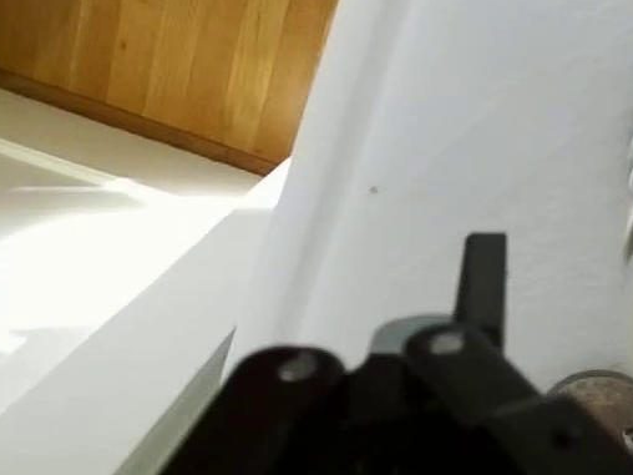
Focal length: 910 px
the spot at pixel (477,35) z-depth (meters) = 0.27
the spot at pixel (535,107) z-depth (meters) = 0.27
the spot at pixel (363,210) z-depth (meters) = 0.30
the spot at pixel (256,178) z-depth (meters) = 1.40
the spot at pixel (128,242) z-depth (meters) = 1.18
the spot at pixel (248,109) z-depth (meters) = 1.40
